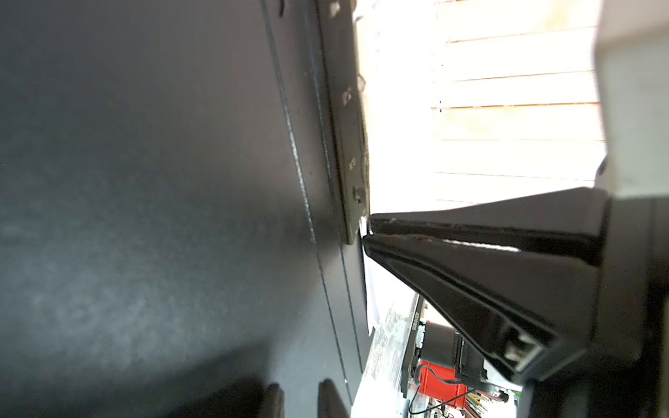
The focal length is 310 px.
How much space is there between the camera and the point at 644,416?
0.085 metres

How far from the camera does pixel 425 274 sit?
128mm

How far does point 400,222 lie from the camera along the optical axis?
133mm

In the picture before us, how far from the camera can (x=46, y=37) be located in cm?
3.3

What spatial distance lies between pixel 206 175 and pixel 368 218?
8.9 cm

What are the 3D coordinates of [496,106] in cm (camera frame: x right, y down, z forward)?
(33.2, -19.7, 69.9)

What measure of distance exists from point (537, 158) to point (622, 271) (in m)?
0.715

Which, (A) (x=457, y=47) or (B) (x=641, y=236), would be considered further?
(A) (x=457, y=47)

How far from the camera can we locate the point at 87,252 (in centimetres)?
3.9

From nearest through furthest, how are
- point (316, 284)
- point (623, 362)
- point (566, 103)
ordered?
point (623, 362) < point (316, 284) < point (566, 103)

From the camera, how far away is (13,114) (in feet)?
0.102

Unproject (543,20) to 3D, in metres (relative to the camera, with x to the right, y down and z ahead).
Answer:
(0.375, -0.319, 0.626)

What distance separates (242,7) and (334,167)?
60 millimetres

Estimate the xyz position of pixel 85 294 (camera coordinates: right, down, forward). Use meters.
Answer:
(-0.034, 0.011, 0.039)

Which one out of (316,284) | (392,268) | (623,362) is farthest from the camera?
(392,268)

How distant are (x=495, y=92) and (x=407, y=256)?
0.681m

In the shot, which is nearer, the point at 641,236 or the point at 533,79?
the point at 641,236

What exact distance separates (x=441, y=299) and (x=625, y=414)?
0.055m

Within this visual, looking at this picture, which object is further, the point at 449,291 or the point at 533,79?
the point at 533,79

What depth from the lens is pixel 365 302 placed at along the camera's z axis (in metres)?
0.183

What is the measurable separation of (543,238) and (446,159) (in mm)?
698

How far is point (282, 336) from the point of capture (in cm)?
9.3

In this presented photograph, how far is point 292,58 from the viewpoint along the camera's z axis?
0.079 metres
